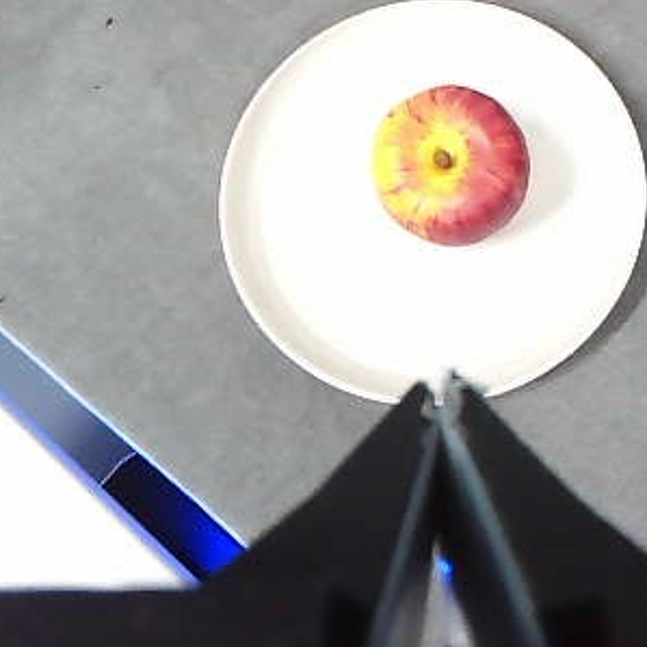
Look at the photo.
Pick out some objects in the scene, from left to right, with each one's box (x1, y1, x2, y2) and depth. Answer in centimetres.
1. white plate: [219, 0, 647, 402]; 45.4 cm
2. red and yellow apple: [372, 84, 530, 245]; 42.2 cm

